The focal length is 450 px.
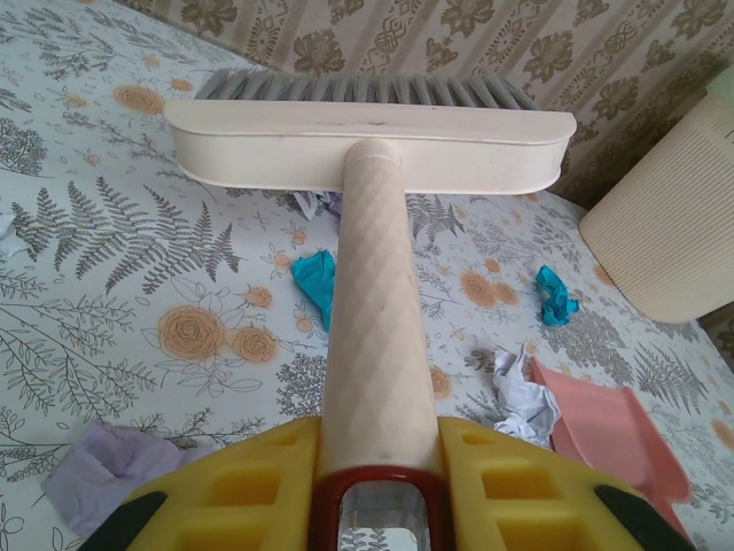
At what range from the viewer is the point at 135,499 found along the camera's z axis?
0.062 m

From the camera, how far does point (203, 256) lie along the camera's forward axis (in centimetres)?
32.4

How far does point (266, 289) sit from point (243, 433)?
0.358 feet

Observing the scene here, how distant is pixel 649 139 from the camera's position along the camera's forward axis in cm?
72.5

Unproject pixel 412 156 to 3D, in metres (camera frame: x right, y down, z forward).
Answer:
(0.015, -0.043, 0.159)

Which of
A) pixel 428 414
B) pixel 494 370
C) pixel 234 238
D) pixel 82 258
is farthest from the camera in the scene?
pixel 494 370

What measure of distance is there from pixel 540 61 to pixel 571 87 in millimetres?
71

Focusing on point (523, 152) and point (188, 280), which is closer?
point (523, 152)

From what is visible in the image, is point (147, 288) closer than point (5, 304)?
No

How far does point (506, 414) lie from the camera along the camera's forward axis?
375 millimetres

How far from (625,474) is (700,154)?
402 millimetres

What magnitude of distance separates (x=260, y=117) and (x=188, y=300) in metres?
0.177

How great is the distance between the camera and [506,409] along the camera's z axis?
0.371 metres

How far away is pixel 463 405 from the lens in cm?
35.8

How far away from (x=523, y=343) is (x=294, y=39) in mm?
454

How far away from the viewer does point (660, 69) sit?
63.3cm

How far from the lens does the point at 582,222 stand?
0.699 metres

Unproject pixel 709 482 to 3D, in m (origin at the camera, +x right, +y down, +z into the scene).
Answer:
(0.349, 0.213, 0.457)

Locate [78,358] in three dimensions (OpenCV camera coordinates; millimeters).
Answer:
(-160, 45, 242)

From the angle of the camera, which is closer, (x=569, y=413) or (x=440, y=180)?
(x=440, y=180)

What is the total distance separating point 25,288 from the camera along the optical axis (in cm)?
25.1

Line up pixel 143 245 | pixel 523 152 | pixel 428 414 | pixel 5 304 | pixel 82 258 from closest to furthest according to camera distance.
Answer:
1. pixel 428 414
2. pixel 523 152
3. pixel 5 304
4. pixel 82 258
5. pixel 143 245

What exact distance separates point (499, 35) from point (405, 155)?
520 millimetres
